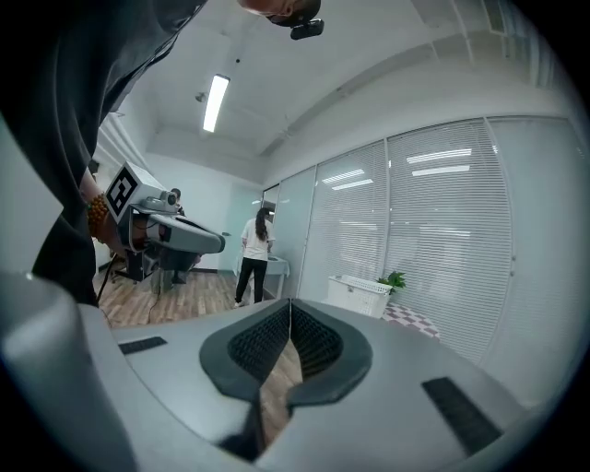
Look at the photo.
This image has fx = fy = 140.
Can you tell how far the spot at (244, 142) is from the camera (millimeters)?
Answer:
3222 mm
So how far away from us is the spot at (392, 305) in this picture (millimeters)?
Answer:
922 mm
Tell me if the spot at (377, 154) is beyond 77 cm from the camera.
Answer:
Yep
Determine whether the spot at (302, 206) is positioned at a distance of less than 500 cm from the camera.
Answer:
Yep
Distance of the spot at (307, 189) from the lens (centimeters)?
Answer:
223.3 cm
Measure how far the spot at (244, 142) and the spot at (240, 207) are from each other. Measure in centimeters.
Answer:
177.4 cm
